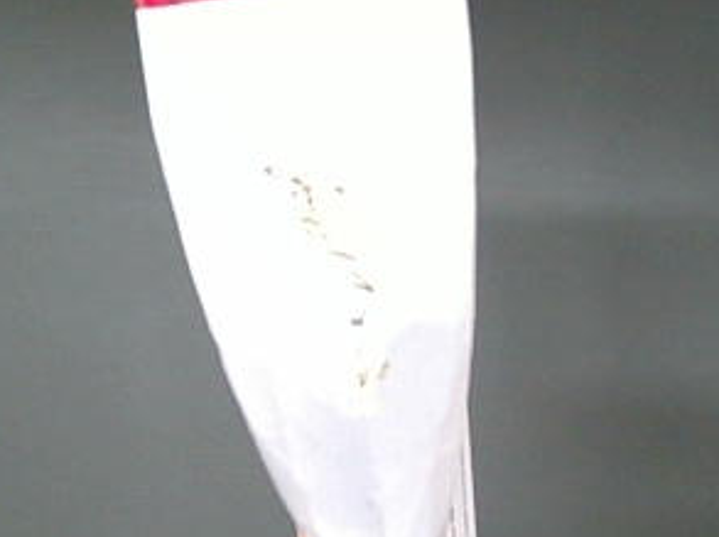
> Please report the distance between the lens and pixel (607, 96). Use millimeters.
431 millimeters
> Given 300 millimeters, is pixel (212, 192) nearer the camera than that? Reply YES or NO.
YES
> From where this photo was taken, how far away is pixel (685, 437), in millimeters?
431 millimeters
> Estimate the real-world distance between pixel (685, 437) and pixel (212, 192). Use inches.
14.6 inches
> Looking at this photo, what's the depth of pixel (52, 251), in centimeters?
46.9 centimeters
